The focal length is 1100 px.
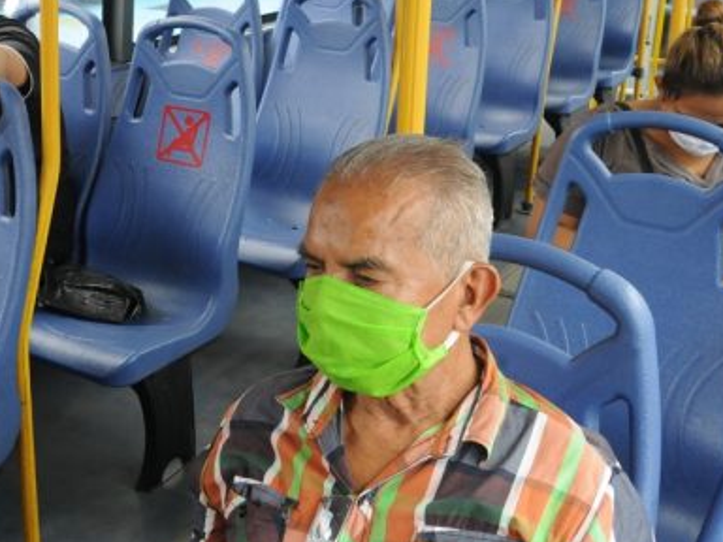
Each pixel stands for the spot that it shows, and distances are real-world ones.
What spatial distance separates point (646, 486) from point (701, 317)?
0.73 m

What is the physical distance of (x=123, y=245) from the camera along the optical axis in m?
3.30

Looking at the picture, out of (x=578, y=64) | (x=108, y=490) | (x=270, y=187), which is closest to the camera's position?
(x=108, y=490)

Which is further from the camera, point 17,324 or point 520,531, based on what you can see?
point 17,324

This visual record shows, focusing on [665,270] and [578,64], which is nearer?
[665,270]

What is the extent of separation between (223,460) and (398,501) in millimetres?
248

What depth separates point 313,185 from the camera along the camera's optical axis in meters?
4.09

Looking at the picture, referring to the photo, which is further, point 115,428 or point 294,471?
point 115,428

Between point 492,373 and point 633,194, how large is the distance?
103 cm

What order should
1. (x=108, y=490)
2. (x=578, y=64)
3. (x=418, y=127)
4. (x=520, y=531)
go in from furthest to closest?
(x=578, y=64) > (x=108, y=490) > (x=418, y=127) > (x=520, y=531)

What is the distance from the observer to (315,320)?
1.36 m

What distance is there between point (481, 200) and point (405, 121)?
878 millimetres

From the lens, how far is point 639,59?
18.5ft

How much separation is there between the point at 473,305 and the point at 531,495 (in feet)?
0.82

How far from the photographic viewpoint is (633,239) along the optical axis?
2312 millimetres

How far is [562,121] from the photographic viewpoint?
20.1 feet

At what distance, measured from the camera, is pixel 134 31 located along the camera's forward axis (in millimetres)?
5013

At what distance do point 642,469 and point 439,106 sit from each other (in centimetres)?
334

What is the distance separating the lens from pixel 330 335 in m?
1.34

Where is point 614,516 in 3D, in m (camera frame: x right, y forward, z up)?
(0.28, 1.30, -0.28)

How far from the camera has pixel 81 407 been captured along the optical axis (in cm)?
350

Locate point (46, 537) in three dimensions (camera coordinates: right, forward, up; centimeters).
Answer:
(-82, 284, -69)

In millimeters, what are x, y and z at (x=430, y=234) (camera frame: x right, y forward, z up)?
(83, 1366, 46)
